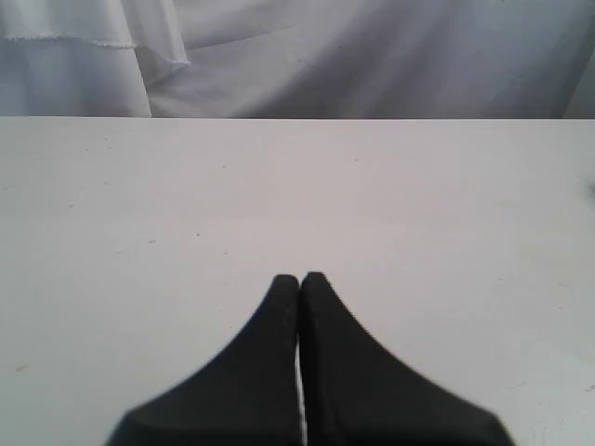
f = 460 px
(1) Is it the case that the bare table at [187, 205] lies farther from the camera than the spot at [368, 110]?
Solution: No.
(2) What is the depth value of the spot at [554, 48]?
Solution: About 815mm.
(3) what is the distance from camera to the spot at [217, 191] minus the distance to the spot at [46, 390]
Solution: The spot at [217, 191] is 202mm farther back.
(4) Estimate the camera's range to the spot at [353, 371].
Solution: The depth is 71mm.
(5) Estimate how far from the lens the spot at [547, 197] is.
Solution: The spot at [547, 197] sits about 494mm away.
